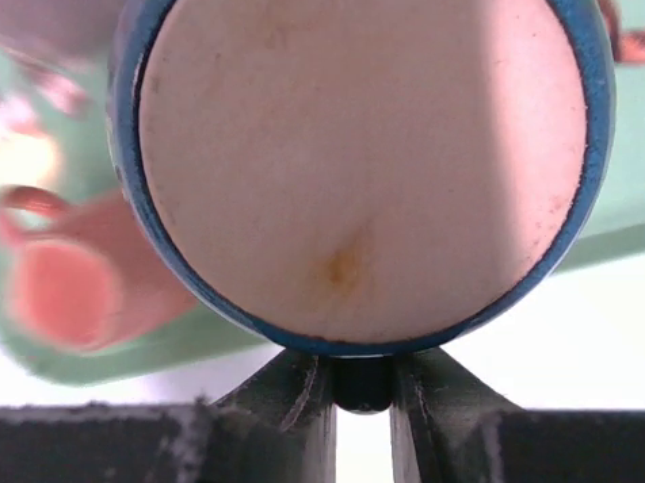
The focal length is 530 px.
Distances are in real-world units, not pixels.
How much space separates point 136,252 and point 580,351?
8.83 inches

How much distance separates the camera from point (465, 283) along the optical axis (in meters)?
0.091

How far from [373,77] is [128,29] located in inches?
1.44

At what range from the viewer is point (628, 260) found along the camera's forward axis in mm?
259

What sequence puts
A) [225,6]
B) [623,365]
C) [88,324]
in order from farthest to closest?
[623,365] → [88,324] → [225,6]

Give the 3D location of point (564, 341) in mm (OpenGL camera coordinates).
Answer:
(129, -53, -271)

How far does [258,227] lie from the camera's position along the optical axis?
0.280 feet

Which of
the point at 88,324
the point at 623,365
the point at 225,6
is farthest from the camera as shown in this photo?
the point at 623,365

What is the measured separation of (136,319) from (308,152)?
149 millimetres

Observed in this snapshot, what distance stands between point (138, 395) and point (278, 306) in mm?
247

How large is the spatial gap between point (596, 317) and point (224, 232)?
245 mm

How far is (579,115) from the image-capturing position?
3.23 inches

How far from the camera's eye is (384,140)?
83 millimetres

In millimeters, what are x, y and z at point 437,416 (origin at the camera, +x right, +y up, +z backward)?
(16, -24, -72)

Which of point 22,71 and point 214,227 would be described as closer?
point 214,227

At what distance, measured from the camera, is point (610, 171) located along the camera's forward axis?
249 mm

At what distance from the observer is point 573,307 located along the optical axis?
0.267m

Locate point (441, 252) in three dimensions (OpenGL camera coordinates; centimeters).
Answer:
(2.0, -0.2, -8.9)

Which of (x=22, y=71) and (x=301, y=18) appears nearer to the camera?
(x=301, y=18)

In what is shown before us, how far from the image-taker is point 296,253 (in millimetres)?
87

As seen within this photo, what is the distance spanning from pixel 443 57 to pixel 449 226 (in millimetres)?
27

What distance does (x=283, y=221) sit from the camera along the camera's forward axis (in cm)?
8.5

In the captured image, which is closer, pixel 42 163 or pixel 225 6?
pixel 225 6
